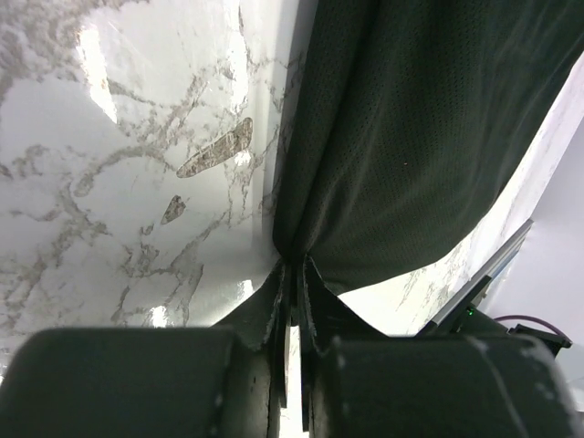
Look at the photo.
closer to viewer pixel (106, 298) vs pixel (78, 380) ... pixel (78, 380)
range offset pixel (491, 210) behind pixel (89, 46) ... 31.9 cm
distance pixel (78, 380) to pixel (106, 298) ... 7.6 cm
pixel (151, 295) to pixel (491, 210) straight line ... 38.1 cm
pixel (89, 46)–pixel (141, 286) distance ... 6.5 cm
